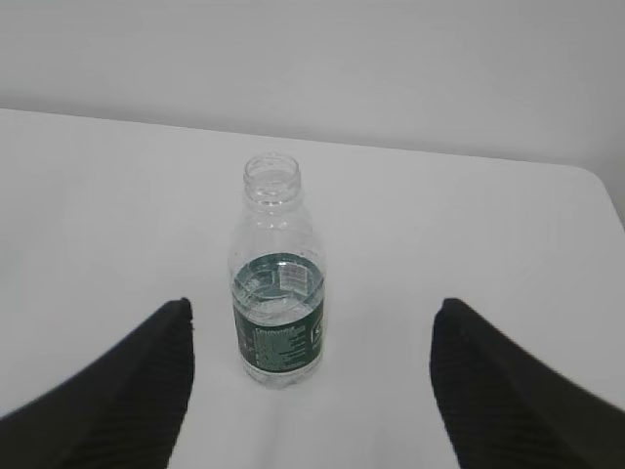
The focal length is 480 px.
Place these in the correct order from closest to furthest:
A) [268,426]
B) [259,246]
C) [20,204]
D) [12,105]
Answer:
1. [259,246]
2. [268,426]
3. [20,204]
4. [12,105]

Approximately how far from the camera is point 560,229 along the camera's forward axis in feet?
1.53

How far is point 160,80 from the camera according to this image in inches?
22.49

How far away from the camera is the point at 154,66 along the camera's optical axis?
558 millimetres

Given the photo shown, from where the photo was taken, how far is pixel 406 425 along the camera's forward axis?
0.32m

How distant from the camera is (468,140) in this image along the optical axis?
564mm

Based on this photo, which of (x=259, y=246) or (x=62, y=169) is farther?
(x=62, y=169)

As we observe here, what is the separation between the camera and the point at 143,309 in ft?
1.29

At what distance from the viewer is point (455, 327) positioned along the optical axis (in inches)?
4.22

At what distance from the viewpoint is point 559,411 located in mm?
75

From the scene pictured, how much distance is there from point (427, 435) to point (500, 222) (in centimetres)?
23.3

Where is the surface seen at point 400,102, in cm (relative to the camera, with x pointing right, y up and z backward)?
(9.7, 13.0, -54.3)

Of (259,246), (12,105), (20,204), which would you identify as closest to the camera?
(259,246)

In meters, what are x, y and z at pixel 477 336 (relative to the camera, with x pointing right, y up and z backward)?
(0.034, -0.025, -0.100)

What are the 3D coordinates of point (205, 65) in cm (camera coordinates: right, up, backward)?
(-12.4, 17.2, -54.8)

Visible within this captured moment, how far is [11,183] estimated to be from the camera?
0.51 meters

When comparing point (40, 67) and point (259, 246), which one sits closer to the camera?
point (259, 246)

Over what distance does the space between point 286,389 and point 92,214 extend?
0.27 m

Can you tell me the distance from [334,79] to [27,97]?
39.6 cm

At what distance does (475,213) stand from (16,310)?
41.9 cm

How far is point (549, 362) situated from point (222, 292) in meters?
0.26

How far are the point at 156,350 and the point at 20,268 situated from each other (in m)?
0.40

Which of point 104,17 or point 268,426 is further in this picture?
point 104,17
